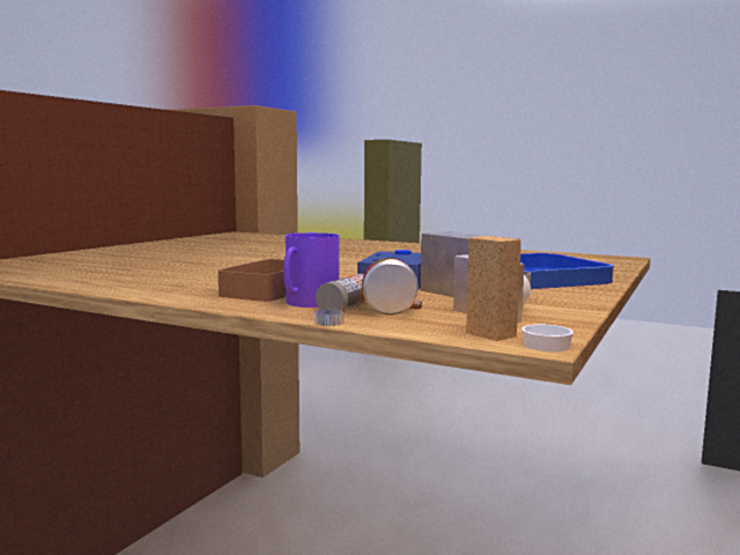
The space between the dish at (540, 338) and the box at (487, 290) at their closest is 2.1 cm.
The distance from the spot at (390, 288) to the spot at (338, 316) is 10.4 cm.
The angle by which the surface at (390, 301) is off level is 90 deg.
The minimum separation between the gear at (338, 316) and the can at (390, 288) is 5.2 cm.
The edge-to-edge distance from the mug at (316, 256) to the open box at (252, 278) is 2.2 cm.
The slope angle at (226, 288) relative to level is 90 deg.
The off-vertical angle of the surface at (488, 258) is 0 deg.
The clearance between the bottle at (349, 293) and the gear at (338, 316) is 2.5 cm.
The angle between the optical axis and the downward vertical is 81 deg.
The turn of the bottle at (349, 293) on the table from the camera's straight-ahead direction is 28 deg.
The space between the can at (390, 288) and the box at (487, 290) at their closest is 12.1 cm.
